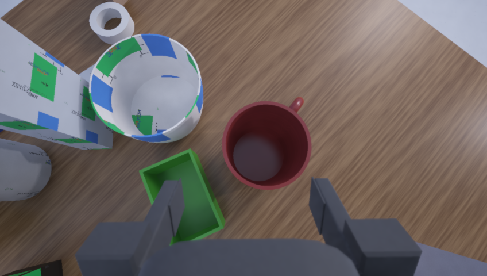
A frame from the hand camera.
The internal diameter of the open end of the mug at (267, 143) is 3 in.
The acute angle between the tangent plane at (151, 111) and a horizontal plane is 0 deg.
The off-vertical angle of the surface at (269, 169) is 90 deg.
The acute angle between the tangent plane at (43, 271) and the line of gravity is 0 deg.
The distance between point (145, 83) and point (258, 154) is 7 in.
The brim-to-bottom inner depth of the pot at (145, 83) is 3 in.
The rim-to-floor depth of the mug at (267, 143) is 3 in.
